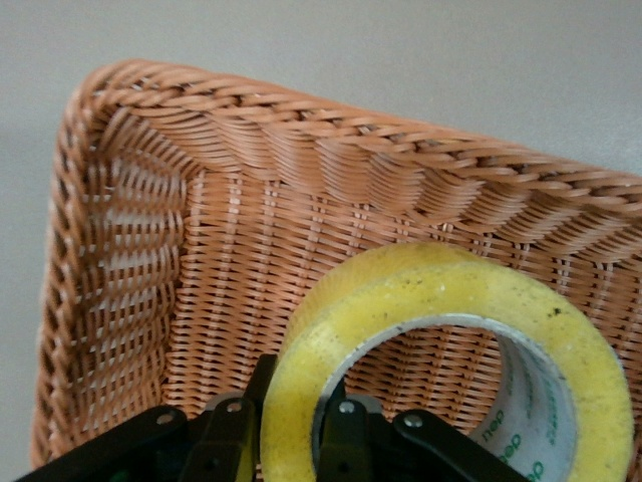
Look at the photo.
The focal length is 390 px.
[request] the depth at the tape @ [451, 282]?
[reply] The camera is 11.4 centimeters from the tape @ [451, 282].
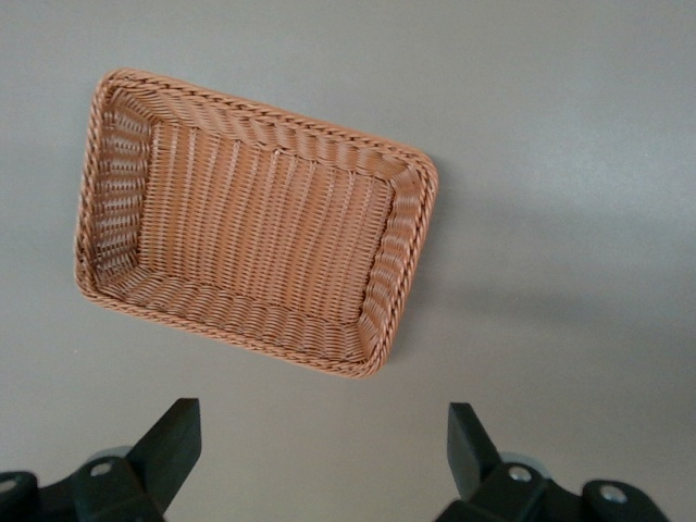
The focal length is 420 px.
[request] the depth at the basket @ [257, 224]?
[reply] The camera is 48.1 centimeters from the basket @ [257, 224].
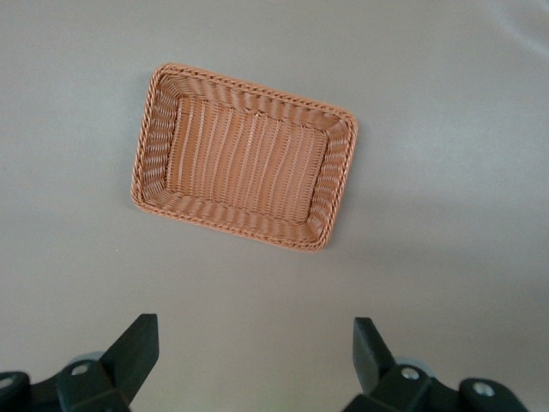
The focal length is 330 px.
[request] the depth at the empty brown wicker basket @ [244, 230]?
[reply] The camera is 56.8 centimeters from the empty brown wicker basket @ [244, 230].
